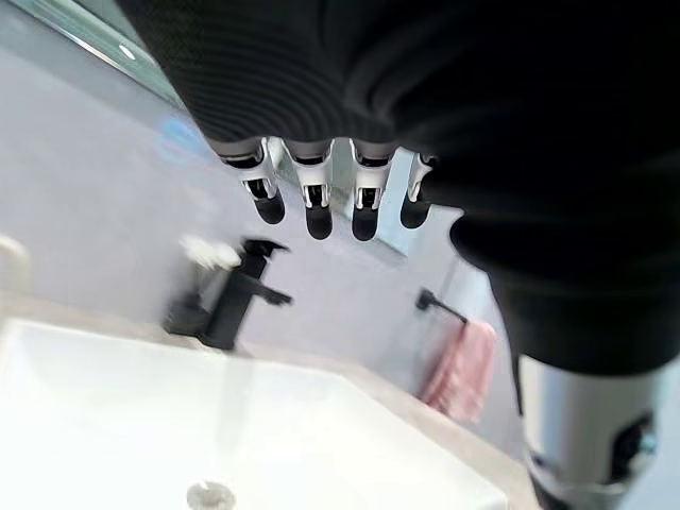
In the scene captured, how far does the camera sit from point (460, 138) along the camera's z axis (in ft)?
0.205

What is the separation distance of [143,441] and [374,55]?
43.2 cm

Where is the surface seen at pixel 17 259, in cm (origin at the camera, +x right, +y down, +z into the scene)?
(-37.7, -2.0, 37.4)

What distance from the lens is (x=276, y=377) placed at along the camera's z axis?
505mm

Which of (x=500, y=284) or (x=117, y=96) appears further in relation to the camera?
(x=117, y=96)

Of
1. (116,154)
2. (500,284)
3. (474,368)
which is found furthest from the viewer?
(474,368)

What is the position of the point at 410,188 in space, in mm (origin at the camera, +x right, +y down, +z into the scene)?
(28, -39, 147)

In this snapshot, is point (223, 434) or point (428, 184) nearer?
point (428, 184)

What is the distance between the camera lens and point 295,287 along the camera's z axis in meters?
0.667

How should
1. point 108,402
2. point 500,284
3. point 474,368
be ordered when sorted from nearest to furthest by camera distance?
point 500,284 → point 108,402 → point 474,368

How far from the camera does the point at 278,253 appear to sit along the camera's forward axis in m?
0.620

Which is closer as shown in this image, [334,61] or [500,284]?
[334,61]

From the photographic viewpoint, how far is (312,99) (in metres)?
0.072

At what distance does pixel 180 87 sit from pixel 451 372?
0.994 meters

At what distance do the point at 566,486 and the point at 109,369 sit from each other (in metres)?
0.399

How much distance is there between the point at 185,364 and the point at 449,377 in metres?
0.755

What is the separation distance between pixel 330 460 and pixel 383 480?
3.05 inches

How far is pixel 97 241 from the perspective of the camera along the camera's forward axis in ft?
1.415

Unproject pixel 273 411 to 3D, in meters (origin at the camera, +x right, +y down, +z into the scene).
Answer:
(-0.112, 0.205, 0.502)

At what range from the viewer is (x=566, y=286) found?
7.6cm

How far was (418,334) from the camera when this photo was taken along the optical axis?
0.916 meters

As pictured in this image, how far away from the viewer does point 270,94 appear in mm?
71

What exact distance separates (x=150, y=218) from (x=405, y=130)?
0.500 metres
